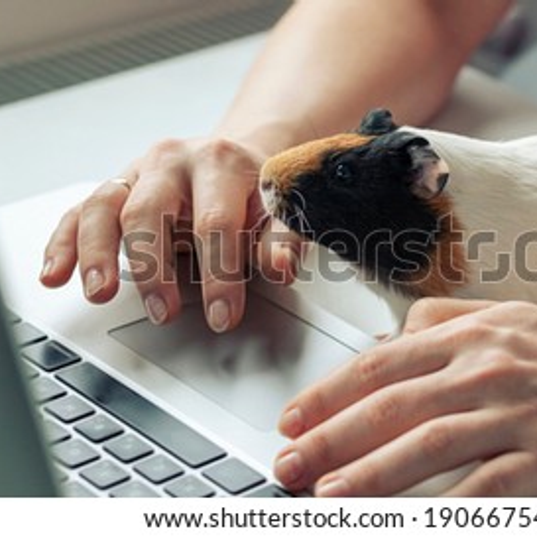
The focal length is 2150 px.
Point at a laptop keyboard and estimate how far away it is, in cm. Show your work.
Position in the image: (122, 433)
Opposite edges: (12, 331), (288, 496)
Span in pixels = √((288 − 12)² + (496 − 331)²) = 322 px
True span ≈ 13.6 cm
Depth = focal length × true span ÷ span in pixels = 2150 × 13.6 ÷ 322 = 90.8 cm
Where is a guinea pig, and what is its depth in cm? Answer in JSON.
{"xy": [477, 213], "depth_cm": 95.0}
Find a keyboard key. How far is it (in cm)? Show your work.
Position in the image: (142, 416)
Opposite edges: (67, 368), (215, 459)
Span in pixels = √((215 − 67)² + (459 − 368)²) = 174 px
True span ≈ 7.5 cm
Depth = focal length × true span ÷ span in pixels = 2150 × 7.5 ÷ 174 = 92.7 cm
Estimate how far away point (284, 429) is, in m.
0.906
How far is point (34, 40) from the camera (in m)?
1.278
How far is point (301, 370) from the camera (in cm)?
96.7
